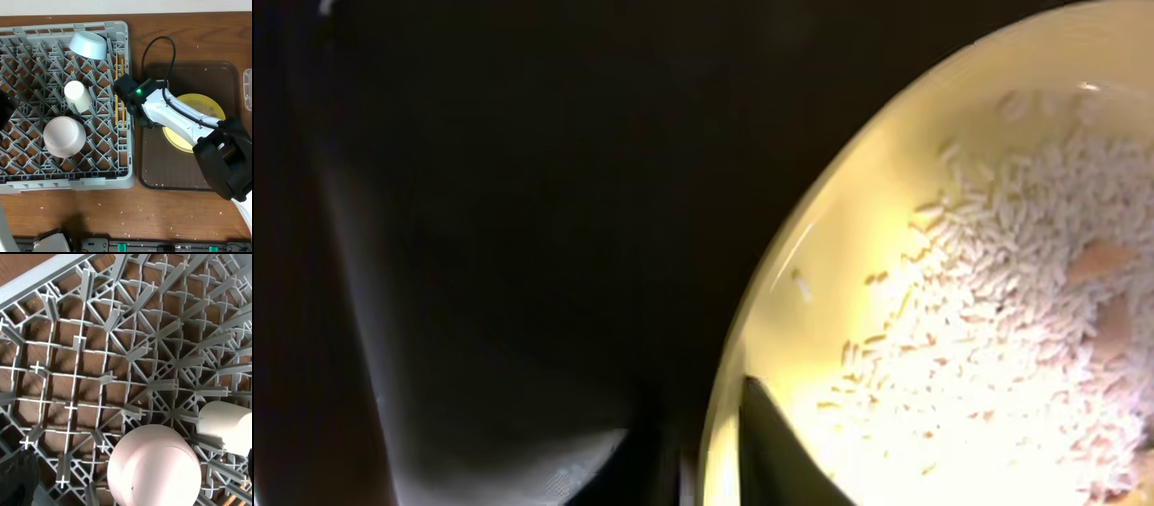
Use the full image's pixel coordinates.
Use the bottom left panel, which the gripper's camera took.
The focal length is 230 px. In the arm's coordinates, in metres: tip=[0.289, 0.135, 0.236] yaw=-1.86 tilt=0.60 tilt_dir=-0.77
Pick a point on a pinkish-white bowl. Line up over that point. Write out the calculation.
Pinkish-white bowl: pixel (152, 465)
Going straight down, the gripper lands at: (88, 414)
Offset right in the picture: about 0.065 m
Offset up in the picture: about -0.050 m
Picture right, in the arm's axes = (cos(yaw), sin(yaw)) = (cos(-1.86), sin(-1.86)) = (-0.285, -0.958)
Picture up, in the arm's axes = (-sin(yaw), cos(yaw)) = (0.958, -0.285)
Move = offset right * picture right + offset up * picture up = 0.065 * (-0.285, -0.958) + (-0.050) * (0.958, -0.285) = (-0.066, -0.048) m
Goal = tip + move = (0.289, 0.135) + (-0.066, -0.048) = (0.223, 0.087) m
Distance to move = sqrt((-0.066)^2 + (-0.048)^2) = 0.082 m
Lined up before the move (within 0.02 m)? 0.082 >= 0.02, so no
